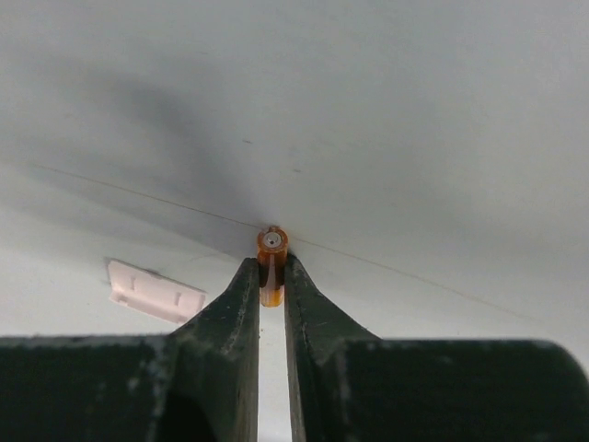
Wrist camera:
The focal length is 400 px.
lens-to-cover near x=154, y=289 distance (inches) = 7.6
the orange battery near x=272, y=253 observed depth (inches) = 5.2
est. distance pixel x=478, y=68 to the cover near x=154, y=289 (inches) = 6.7
